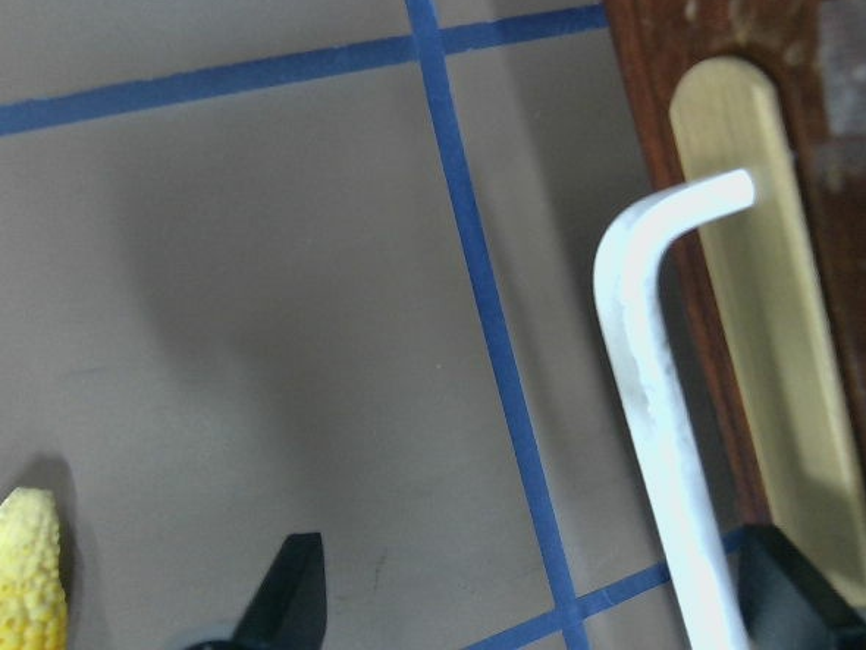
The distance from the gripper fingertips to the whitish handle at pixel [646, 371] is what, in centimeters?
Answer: 5.8 cm.
